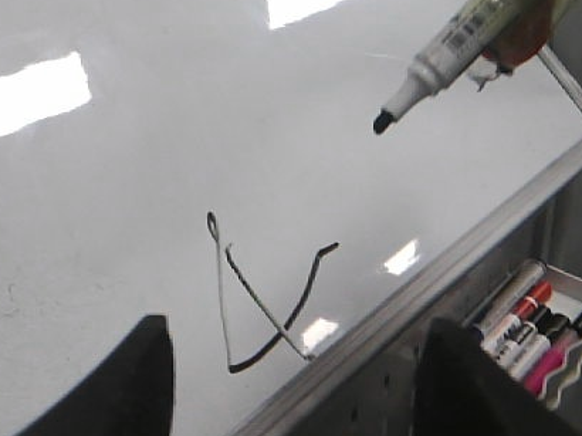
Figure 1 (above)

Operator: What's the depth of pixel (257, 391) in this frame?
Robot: 13.7 inches.
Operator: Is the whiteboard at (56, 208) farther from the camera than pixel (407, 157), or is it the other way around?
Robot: Pixel (407, 157).
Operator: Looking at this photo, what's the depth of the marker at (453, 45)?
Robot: 8.4 inches.
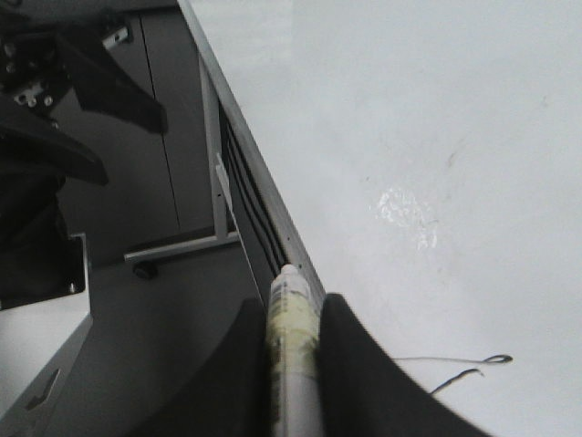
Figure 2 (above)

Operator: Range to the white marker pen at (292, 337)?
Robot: 3.8 inches.
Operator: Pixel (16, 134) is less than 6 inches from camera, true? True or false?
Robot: False.
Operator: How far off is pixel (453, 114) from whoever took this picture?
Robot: 14.0 inches.
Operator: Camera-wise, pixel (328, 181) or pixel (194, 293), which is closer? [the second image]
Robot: Pixel (328, 181).
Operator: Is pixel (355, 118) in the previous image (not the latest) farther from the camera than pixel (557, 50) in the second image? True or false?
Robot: True.
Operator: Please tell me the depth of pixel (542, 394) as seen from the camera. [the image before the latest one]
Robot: 22.4 inches.
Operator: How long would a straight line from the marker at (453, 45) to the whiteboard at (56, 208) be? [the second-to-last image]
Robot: 8.1 inches.
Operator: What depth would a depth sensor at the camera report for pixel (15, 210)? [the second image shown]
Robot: 15.3 inches.
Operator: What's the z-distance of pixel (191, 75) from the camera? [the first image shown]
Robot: 15.9 inches.
